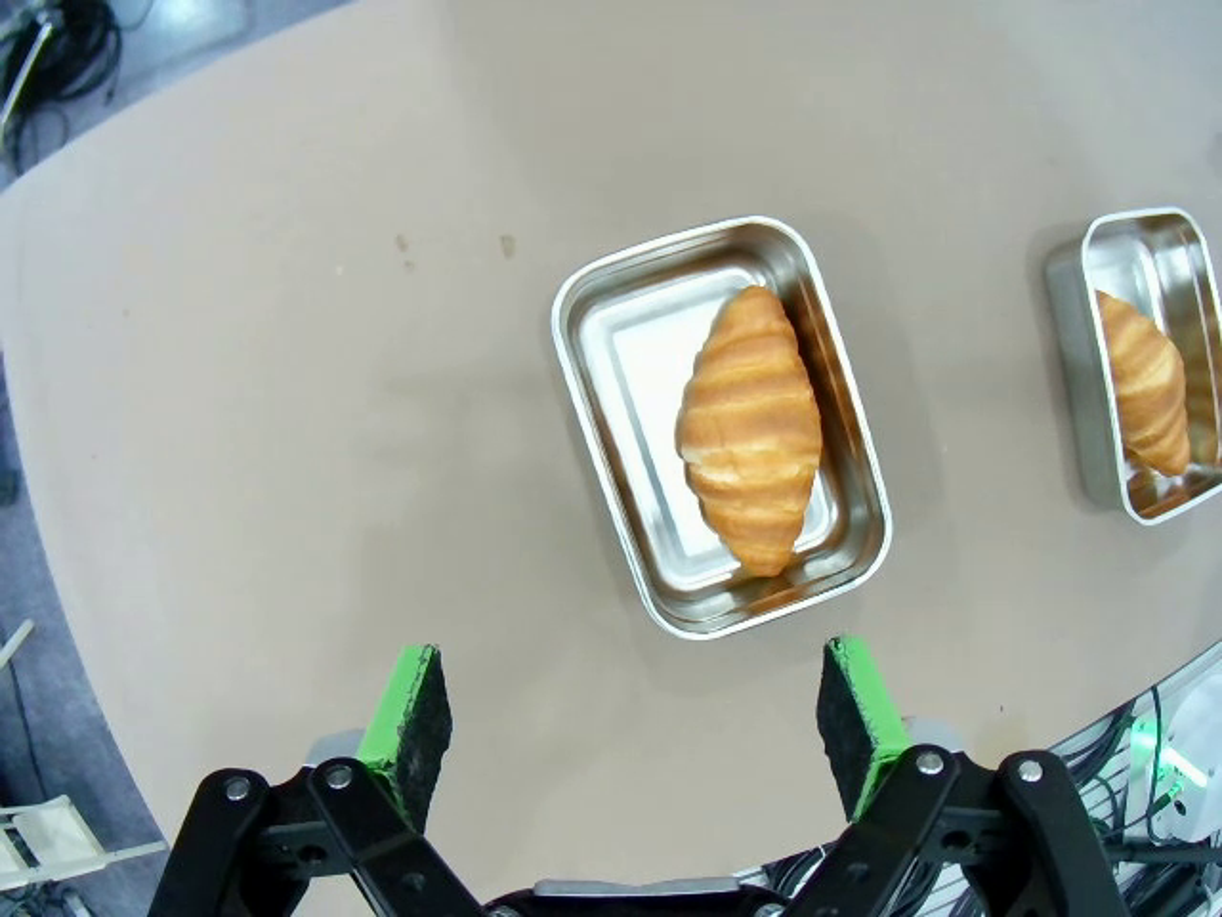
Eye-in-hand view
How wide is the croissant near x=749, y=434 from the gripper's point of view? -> I'd estimate 68 mm.
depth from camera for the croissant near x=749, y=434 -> 321 mm from the camera.
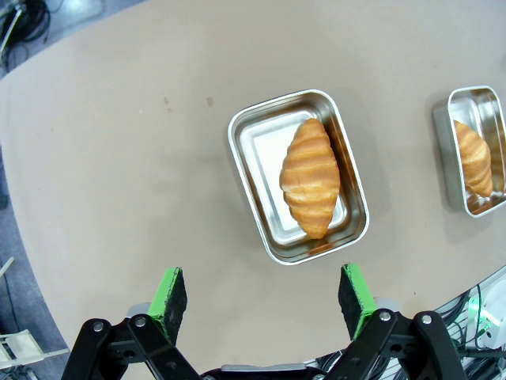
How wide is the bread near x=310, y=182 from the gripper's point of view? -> I'd estimate 69 mm.
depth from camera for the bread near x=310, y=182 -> 321 mm from the camera.
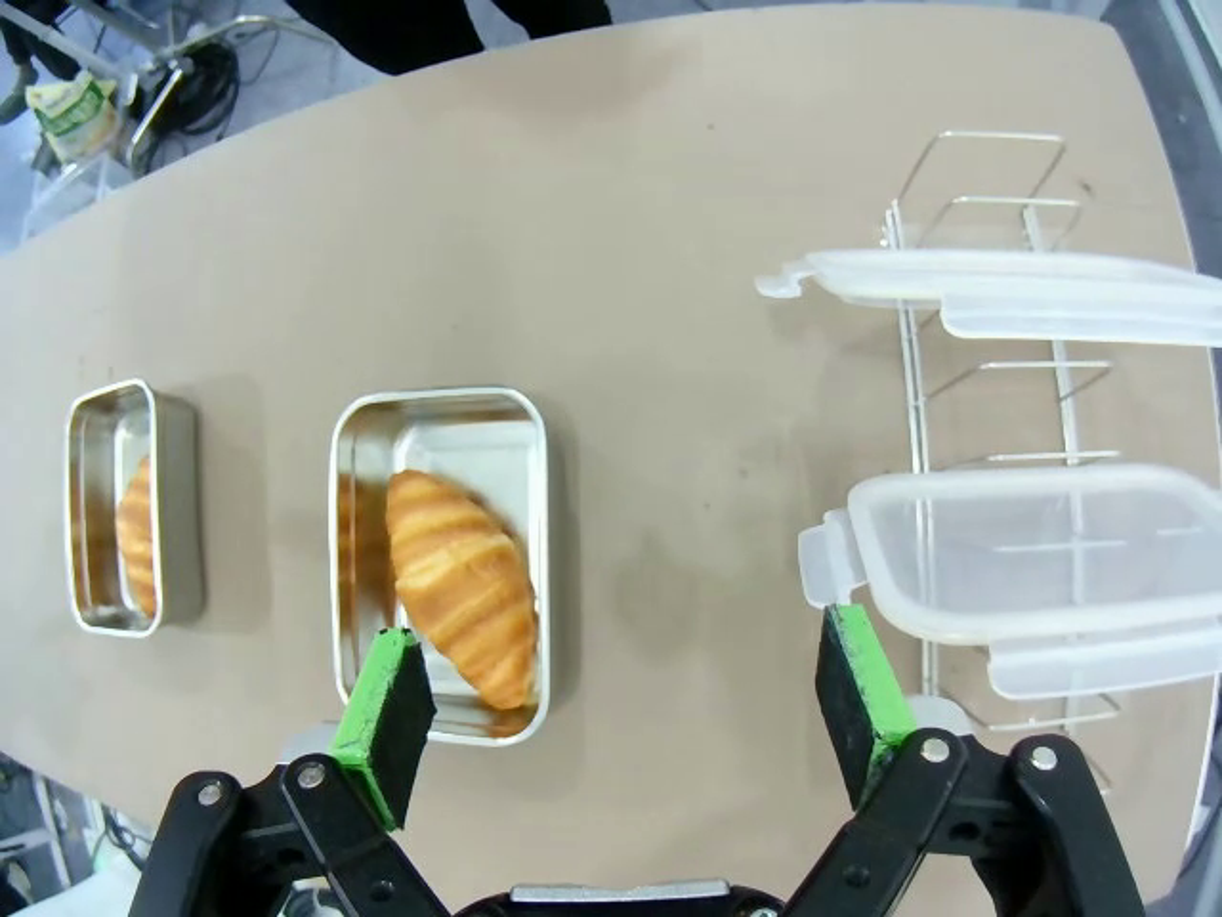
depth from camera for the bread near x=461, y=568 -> 357 mm from the camera.
